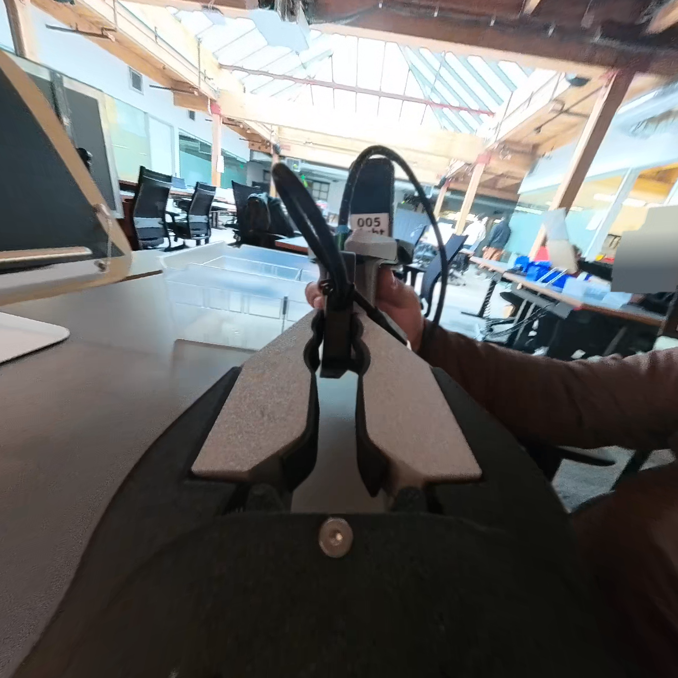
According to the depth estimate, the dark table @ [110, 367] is 28.6 centimetres from the camera.
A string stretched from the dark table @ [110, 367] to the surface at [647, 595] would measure 50.0 centimetres.
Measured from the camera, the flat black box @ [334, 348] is 12.5 centimetres away.
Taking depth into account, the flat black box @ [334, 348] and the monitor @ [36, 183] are 33.2 centimetres apart.
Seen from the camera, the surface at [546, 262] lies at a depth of 277.0 centimetres.
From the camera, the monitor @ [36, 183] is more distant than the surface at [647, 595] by 3.8 centimetres.
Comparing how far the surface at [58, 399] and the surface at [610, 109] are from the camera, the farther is the surface at [610, 109].
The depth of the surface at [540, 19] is 298.5 centimetres.
